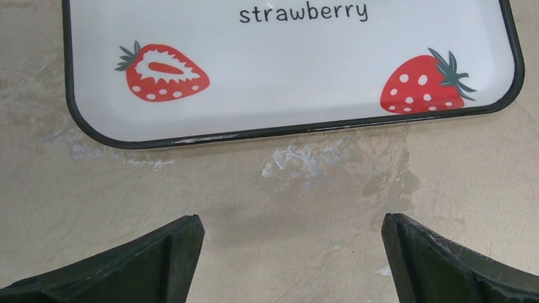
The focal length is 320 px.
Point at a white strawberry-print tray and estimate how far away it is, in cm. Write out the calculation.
Location: (200, 66)
Edges: (66, 69), (523, 69)
Apparent size = 523 - 66 = 457 px
Physical size ~ 35.3 cm
Depth = focal length * physical size / apparent size = 320 * 35.3 / 457 = 24.7 cm
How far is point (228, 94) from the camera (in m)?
0.24
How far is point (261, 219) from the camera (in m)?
0.24
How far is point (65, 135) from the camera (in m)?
0.23
